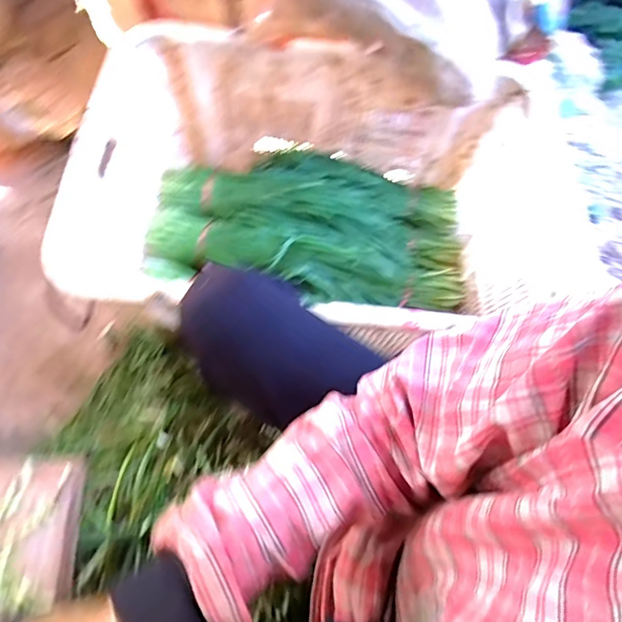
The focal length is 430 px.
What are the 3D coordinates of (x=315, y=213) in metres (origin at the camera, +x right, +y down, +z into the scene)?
(0.009, -0.175, 0.777)

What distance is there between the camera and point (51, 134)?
95.7 centimetres

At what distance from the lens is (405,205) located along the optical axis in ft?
2.824

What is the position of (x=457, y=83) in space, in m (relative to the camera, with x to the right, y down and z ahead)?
(0.221, -0.343, 0.654)

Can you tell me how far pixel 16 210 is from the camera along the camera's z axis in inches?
36.61

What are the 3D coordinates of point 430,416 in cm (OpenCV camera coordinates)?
(8.0, 7.0, 28.9)

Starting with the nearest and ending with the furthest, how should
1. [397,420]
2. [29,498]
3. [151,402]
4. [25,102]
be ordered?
[397,420] < [29,498] < [151,402] < [25,102]

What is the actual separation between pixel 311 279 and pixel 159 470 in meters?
0.378

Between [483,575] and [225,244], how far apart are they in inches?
24.43

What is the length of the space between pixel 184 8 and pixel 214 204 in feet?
1.230

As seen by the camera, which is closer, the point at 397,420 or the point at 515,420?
the point at 515,420

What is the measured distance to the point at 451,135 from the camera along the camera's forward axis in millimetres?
834

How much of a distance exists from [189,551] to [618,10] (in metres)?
2.174

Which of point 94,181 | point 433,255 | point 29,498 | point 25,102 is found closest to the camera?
point 29,498

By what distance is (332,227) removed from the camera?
775mm

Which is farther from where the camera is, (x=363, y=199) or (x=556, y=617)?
(x=363, y=199)

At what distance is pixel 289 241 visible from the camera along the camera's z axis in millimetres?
747

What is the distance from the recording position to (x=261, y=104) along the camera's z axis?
810 millimetres

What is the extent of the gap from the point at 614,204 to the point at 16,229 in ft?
4.872

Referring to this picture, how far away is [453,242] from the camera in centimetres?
88.4

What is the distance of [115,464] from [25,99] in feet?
3.209

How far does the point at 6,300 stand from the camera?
88.9 cm

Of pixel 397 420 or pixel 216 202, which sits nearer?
pixel 397 420
